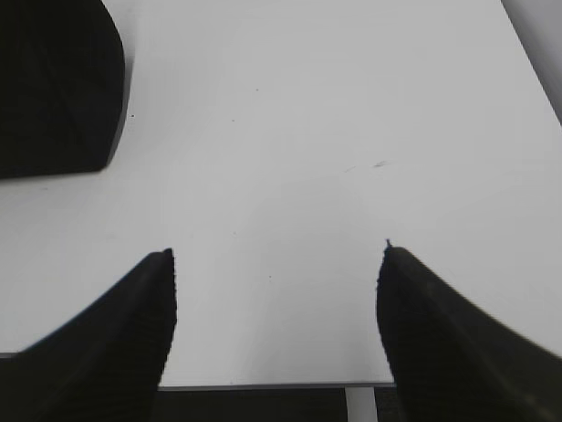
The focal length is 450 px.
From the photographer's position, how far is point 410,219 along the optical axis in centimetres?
35.7

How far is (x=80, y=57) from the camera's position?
34.8 centimetres

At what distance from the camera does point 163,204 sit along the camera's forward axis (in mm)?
375

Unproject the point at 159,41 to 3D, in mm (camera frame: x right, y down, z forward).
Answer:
(-131, -183, 479)

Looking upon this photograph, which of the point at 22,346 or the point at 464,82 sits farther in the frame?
the point at 464,82

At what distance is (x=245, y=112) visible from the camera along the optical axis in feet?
1.39

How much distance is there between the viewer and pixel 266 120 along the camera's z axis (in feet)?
1.37

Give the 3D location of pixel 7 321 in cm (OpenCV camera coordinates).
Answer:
(-19.7, 8.0, 33.1)

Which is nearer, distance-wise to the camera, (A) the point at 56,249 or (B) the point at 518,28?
(A) the point at 56,249

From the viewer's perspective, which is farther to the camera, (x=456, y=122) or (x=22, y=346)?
(x=456, y=122)

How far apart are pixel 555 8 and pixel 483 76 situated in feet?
0.46

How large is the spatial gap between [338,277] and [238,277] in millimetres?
75

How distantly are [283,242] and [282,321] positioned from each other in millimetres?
62

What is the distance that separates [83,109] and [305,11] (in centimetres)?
27.3

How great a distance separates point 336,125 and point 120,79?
20.9 centimetres

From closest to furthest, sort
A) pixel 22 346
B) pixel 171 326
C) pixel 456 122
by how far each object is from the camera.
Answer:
pixel 171 326
pixel 22 346
pixel 456 122

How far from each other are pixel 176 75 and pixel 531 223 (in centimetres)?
35.0

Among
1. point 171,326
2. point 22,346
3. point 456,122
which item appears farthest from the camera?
point 456,122

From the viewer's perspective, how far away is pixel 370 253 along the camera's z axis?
0.34 metres

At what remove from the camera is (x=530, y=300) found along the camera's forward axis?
32.0 centimetres

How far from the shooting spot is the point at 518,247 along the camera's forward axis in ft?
1.12

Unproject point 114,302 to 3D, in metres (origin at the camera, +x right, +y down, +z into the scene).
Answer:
(-0.033, 0.018, 0.090)

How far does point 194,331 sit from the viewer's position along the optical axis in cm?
32.1
